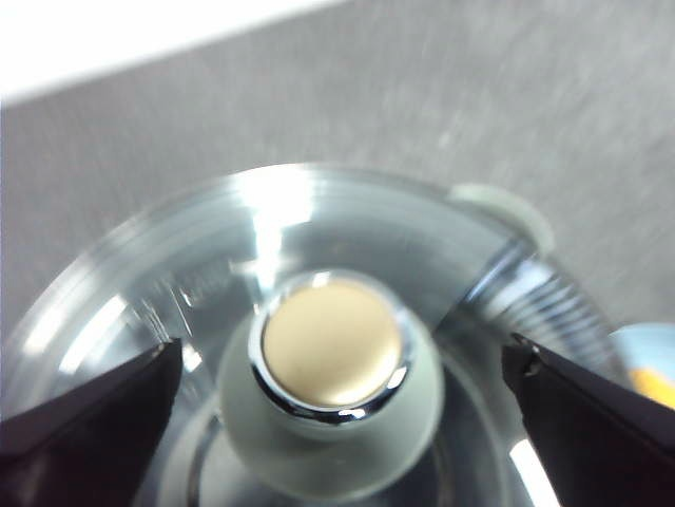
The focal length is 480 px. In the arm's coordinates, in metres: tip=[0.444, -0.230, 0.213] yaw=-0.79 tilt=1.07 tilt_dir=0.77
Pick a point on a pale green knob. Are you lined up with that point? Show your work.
Pale green knob: at (329, 381)
Spot straight below the gripper: (345, 356)
Error right in the picture ≈ -0.004 m
Error up in the picture ≈ -0.007 m
Picture right, in the arm's axes = (cos(yaw), sin(yaw)) = (cos(-0.79), sin(-0.79)) = (0.704, -0.710)
Picture up, in the arm's axes = (-sin(yaw), cos(yaw)) = (0.710, 0.704)
Move = error right × picture right + error up × picture up = -0.004 × (0.704, -0.710) + (-0.007) × (0.710, 0.704) = (-0.008, -0.002) m
Goal = tip + move = (0.444, -0.230) + (-0.008, -0.002) = (0.436, -0.232) m
Distance to move = √((-0.008)² + (-0.002)²) = 0.008 m
Lined up (within 0.02 m)? 0.008 < 0.02, so yes
